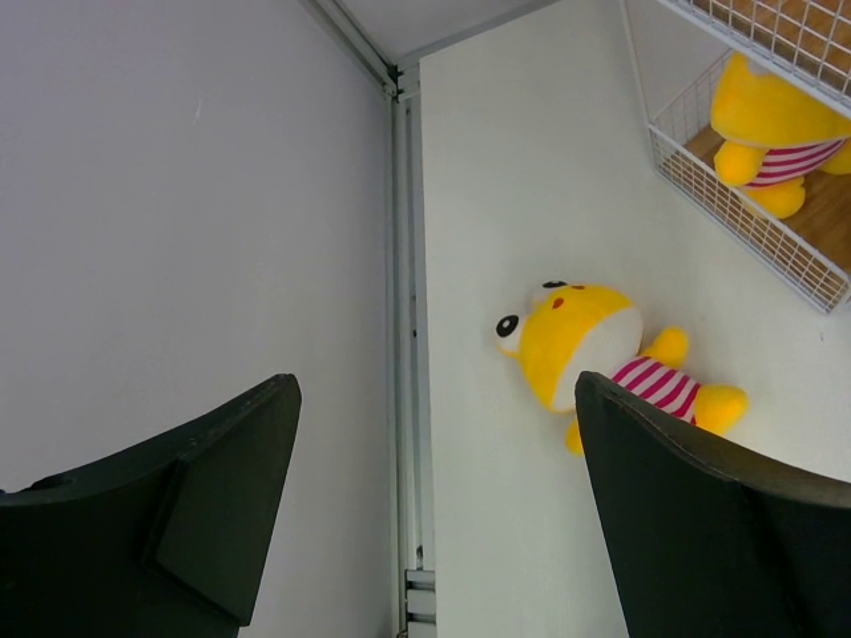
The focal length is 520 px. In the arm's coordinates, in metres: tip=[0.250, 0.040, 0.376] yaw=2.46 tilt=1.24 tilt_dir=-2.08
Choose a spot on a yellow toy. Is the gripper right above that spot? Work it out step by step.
Yellow toy: at (580, 328)
Going straight down, the gripper lands at: (623, 459)
Error right in the picture ≈ -0.009 m
Error up in the picture ≈ 0.095 m
Picture right, in the arm's axes = (cos(yaw), sin(yaw)) = (cos(2.46), sin(2.46)) = (-0.777, 0.630)
Picture up, in the arm's axes = (-sin(yaw), cos(yaw)) = (-0.630, -0.777)
Move = error right · picture right + error up · picture up = -0.009 · (-0.777, 0.630) + 0.095 · (-0.630, -0.777) = (-0.053, -0.079) m
Goal = tip + move = (0.250, 0.040) + (-0.053, -0.079) = (0.197, -0.039) m
Distance to move = √((-0.053)² + (-0.079)²) = 0.095 m
Lined up (within 0.02 m)? 0.095 ≥ 0.02, so no
